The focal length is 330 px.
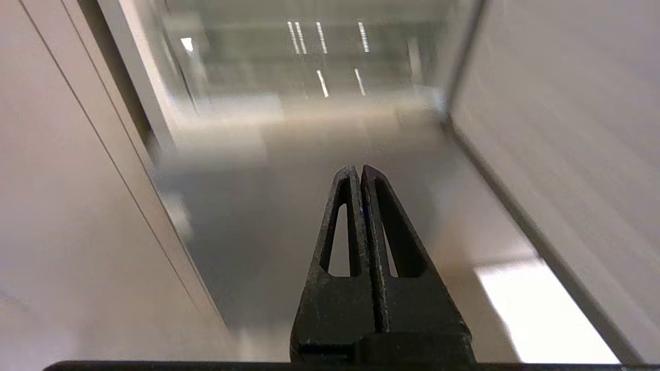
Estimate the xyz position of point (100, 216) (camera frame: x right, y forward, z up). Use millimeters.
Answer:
(-519, 735, -64)

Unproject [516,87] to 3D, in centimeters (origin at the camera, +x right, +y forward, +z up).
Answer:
(22.8, 40.7, 12.4)

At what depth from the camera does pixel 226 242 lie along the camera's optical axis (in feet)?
2.43

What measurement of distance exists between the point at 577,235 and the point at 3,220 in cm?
102.5

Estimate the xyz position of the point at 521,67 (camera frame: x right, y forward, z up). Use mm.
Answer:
(227, 394, 144)

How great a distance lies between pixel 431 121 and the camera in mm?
648

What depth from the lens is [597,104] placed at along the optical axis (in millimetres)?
313

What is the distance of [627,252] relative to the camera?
0.31 m

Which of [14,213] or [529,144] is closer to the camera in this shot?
[529,144]

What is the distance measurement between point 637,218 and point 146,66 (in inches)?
25.27

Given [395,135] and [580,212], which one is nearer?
[580,212]

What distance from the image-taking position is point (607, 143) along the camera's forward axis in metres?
0.31

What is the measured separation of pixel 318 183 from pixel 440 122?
262mm

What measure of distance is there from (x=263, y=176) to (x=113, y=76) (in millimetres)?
290

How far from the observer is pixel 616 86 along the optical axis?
0.963 feet

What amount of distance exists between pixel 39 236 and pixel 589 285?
102.2 centimetres

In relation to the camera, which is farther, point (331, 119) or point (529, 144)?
point (331, 119)

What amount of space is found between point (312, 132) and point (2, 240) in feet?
2.46

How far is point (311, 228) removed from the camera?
0.75 m

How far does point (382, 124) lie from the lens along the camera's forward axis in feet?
2.10

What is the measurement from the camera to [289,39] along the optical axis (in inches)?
21.54
